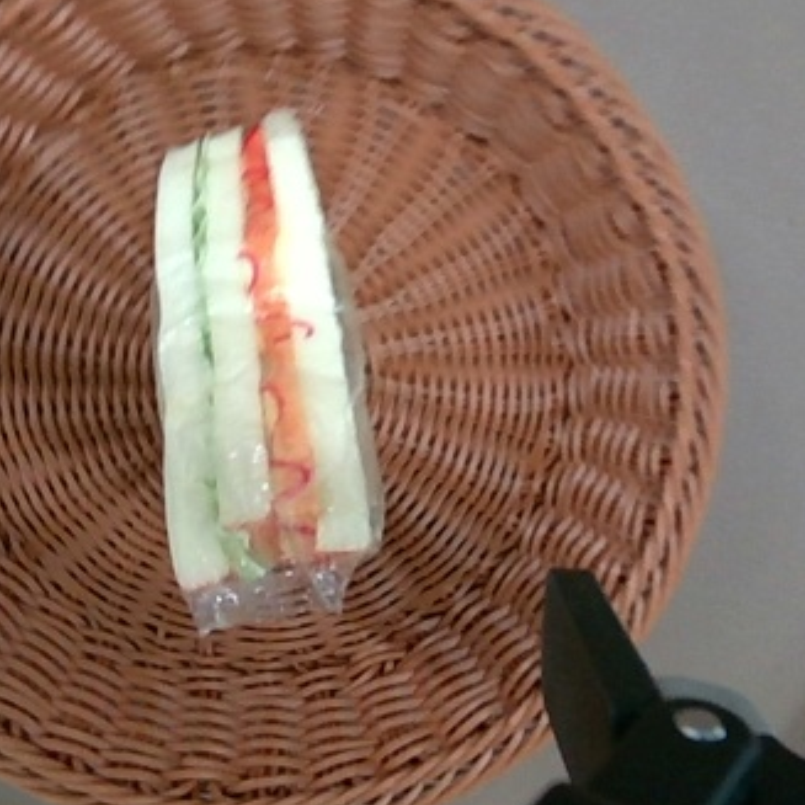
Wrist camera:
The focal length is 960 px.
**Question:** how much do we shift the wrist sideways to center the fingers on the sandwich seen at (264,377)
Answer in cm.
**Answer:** left 0.6

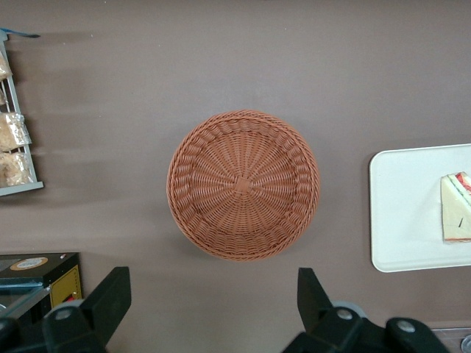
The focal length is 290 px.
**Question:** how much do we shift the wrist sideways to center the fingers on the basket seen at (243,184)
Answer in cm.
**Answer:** right 2.6

